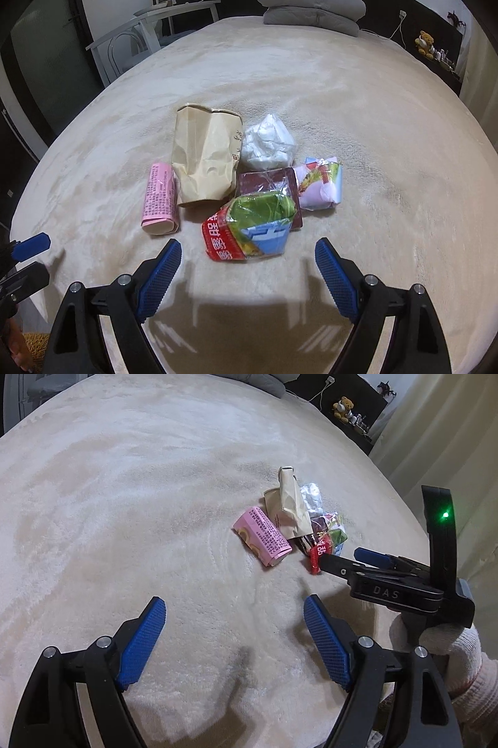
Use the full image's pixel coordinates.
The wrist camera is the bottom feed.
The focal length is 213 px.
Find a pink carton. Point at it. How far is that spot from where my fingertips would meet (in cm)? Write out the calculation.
Where the fingertips would meet: pixel (236, 600), depth ≈ 13.1 cm
Pink carton: pixel (262, 535), depth ≈ 21.7 cm
Forward = object depth − fingertip depth = 21.7 − 13.1 = 8.6 cm
Right of the fingertips ≈ 2.7 cm
Down from the fingertips ≈ -4.5 cm
Distance = √(forward² + right² + down²) = √(8.6² + 2.7² + (-4.5)²) = 10.1 cm
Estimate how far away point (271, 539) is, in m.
0.213
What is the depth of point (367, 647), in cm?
6.5
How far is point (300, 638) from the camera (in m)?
0.192
